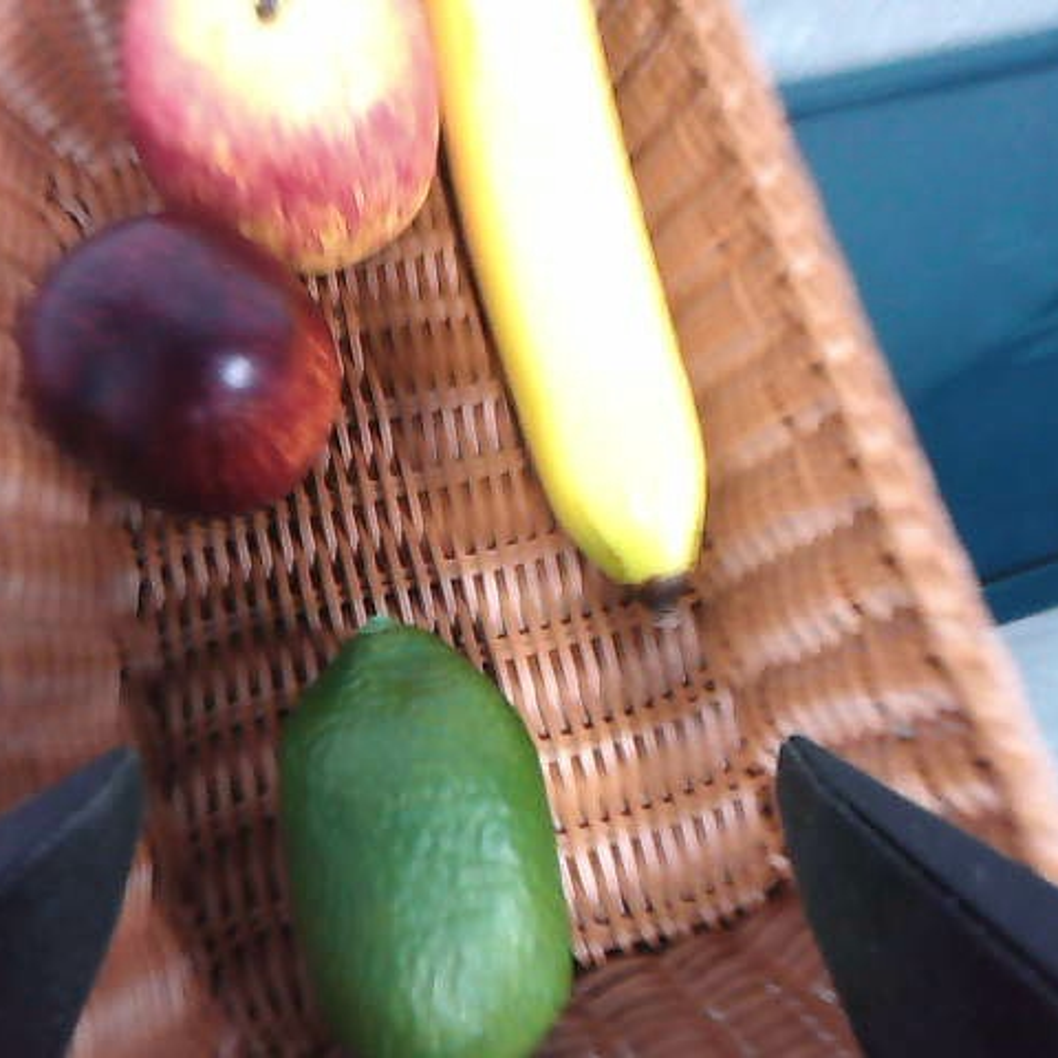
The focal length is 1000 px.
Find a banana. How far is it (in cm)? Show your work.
Pixel: (578, 285)
Edge pixels: (487, 321), (658, 277)
Size in the image = √((658 − 487)² + (321 − 277)²) = 177 px
True size ≈ 4.0 cm
Distance from the camera = focal length × true size ÷ size in the image = 1000 × 4.0 ÷ 177 = 22.6 cm
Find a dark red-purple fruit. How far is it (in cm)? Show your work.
Pixel: (184, 360)
Edge pixels: (45, 276), (321, 450)
Size in the image = √((321 − 45)² + (450 − 276)²) = 326 px
True size ≈ 6.4 cm
Distance from the camera = focal length × true size ÷ size in the image = 1000 × 6.4 ÷ 326 = 19.6 cm
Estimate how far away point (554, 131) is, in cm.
22.5
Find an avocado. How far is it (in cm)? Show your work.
Pixel: (419, 851)
Edge pixels: (287, 862), (553, 820)
Size in the image = √((553 − 287)² + (862 − 820)²) = 269 px
True size ≈ 5.0 cm
Distance from the camera = focal length × true size ÷ size in the image = 1000 × 5.0 ÷ 269 = 18.6 cm
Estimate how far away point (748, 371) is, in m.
0.225
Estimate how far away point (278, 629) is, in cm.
23.7
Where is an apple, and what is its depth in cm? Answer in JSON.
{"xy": [281, 109], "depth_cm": 20.2}
